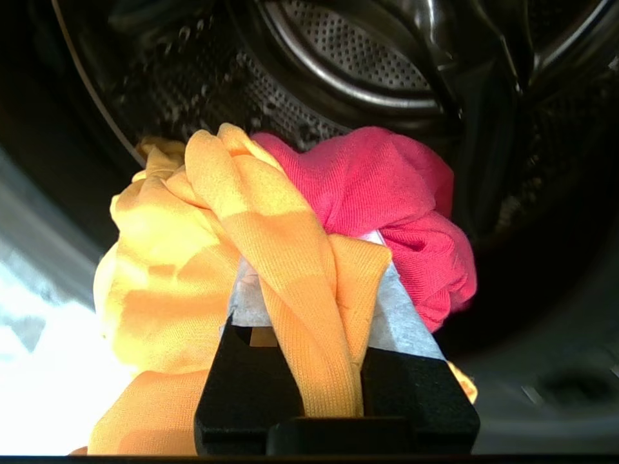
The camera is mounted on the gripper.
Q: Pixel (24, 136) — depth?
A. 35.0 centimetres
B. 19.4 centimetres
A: A
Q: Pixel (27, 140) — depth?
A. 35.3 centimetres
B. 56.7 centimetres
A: A
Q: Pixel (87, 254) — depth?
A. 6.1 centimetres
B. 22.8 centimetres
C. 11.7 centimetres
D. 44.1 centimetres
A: D
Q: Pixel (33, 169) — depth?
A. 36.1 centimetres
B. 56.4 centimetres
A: A
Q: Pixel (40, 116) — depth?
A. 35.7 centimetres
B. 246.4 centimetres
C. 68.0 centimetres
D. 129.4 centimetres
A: A
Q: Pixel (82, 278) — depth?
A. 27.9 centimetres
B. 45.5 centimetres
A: B
